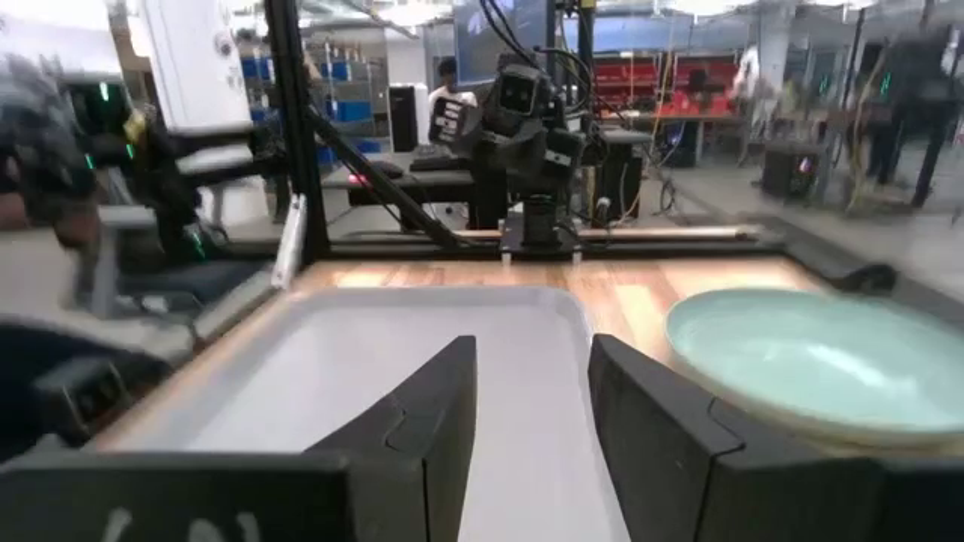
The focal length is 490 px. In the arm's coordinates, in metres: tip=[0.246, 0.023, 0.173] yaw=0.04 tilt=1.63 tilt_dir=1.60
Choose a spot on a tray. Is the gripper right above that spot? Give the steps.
Tray: at (377, 362)
Where the gripper would land: below the picture
Error right in the picture: about -0.131 m
Error up in the picture: about 0.329 m
Picture right, in the arm's axes = (cos(yaw), sin(yaw)) = (cos(0.04), sin(0.04)) = (0.999, 0.040)
Picture up, in the arm's axes = (-sin(yaw), cos(yaw)) = (-0.040, 0.999)
Move = error right * picture right + error up * picture up = -0.131 * (0.999, 0.040) + 0.329 * (-0.040, 0.999) = (-0.144, 0.323) m
Goal = tip + move = (0.246, 0.023) + (-0.144, 0.323) = (0.102, 0.346) m
Length of the move = sqrt((-0.144)^2 + 0.323^2) = 0.354 m
Lined up (within 0.02 m)? 0.354 >= 0.02, so no
